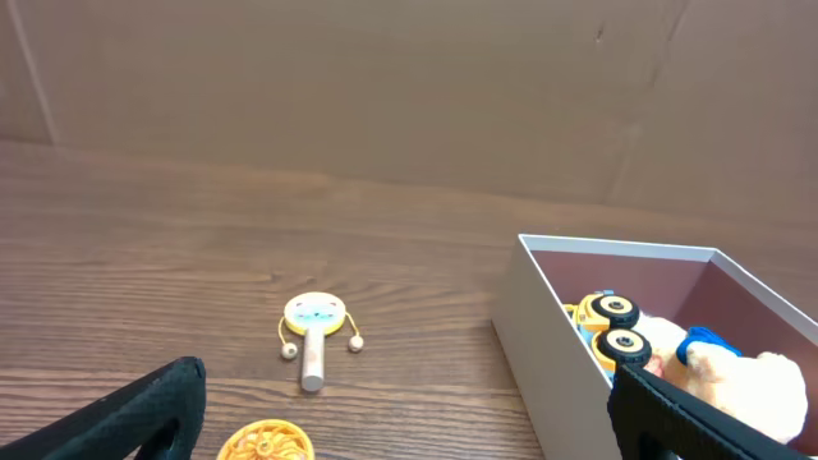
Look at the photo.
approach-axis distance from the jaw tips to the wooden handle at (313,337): 174 mm.
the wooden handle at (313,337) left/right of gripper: Left.
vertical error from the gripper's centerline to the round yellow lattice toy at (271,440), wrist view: 132 mm down.
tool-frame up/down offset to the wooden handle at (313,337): 138 mm down.
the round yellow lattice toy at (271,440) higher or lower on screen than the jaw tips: Lower.
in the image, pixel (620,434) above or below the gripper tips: Below.
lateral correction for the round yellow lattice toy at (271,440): Left.
